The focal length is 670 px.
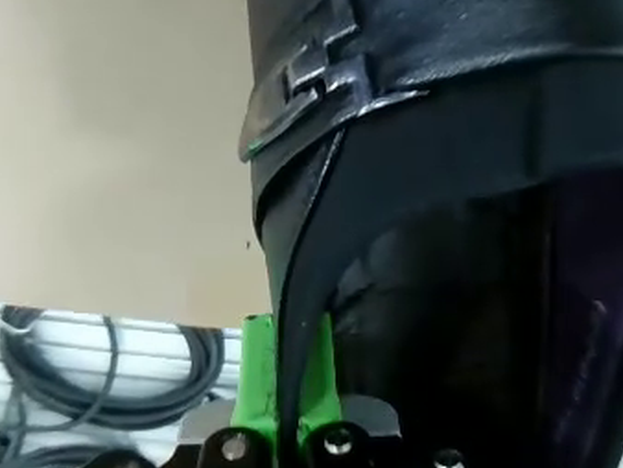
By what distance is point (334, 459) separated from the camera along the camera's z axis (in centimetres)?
9.8

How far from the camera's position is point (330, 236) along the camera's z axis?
0.332 feet

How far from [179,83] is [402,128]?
167mm

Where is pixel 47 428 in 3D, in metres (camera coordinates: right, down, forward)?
(-0.234, 0.176, 0.552)

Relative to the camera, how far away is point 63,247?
11.23 inches

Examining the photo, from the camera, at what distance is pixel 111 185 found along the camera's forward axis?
0.266 m

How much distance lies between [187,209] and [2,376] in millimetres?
362

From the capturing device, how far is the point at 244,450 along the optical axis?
0.328ft

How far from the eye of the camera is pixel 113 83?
9.54 inches

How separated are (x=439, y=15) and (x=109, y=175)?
0.665 ft

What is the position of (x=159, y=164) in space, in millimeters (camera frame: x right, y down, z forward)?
(-60, -27, 259)

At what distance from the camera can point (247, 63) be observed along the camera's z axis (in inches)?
9.24

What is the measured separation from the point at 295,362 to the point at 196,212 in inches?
6.68

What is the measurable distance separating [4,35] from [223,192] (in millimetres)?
107

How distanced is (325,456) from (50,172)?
0.680ft

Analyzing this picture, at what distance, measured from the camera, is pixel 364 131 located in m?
0.093

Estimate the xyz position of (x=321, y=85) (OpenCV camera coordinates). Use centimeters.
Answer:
(0.2, -2.2, 9.8)

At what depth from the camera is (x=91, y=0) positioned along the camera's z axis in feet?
0.739
